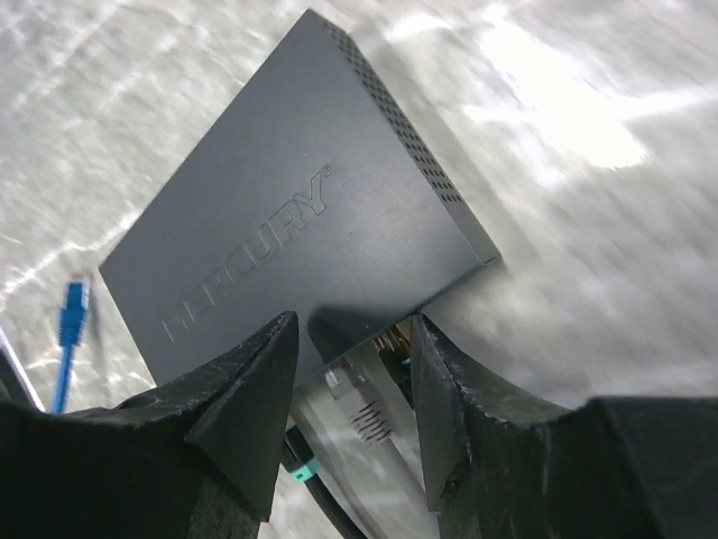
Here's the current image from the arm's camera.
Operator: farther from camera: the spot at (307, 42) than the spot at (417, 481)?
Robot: No.
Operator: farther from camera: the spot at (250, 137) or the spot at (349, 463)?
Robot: spot at (349, 463)
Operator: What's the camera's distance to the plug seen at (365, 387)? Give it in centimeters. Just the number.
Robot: 17.6
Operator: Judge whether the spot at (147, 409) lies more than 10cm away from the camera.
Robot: No.
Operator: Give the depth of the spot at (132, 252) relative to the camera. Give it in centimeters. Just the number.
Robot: 19.7
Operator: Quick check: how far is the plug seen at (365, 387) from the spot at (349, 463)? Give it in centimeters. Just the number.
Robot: 3.8
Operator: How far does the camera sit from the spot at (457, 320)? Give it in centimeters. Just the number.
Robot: 15.6
